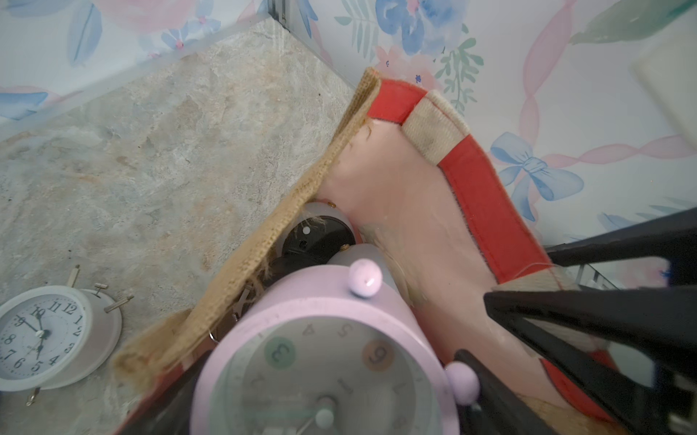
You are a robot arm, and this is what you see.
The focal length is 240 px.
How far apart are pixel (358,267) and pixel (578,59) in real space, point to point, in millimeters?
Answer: About 405 mm.
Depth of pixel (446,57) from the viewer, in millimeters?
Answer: About 389 mm.
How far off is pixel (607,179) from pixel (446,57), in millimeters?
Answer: About 289 mm.
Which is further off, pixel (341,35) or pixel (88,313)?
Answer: Pixel (341,35).
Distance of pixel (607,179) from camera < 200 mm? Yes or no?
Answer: No.
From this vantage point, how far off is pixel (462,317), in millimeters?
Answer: About 190 mm.
